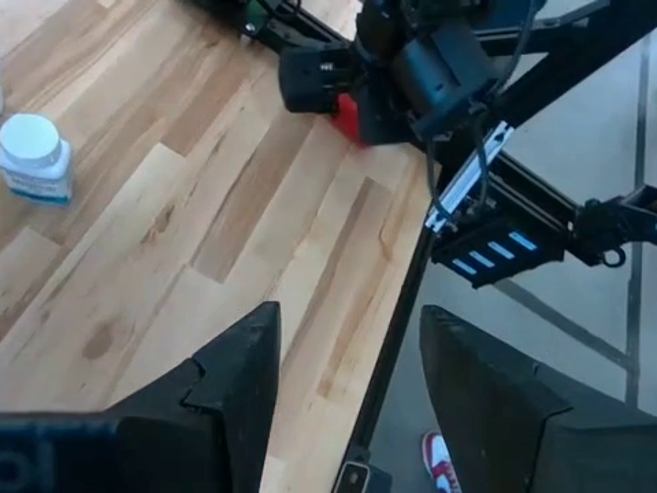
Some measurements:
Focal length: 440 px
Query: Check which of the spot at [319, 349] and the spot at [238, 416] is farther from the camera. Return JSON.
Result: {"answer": "spot at [319, 349]"}
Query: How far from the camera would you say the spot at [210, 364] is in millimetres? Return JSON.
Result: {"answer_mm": 73}
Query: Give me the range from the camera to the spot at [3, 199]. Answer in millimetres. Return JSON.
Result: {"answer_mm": 382}
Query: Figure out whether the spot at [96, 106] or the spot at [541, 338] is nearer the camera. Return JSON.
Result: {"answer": "spot at [96, 106]"}
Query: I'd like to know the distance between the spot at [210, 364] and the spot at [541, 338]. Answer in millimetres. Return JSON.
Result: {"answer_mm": 1894}
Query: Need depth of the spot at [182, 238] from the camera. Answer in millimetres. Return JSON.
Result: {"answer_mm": 437}
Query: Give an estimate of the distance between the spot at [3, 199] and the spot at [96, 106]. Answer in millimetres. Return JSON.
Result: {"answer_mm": 131}
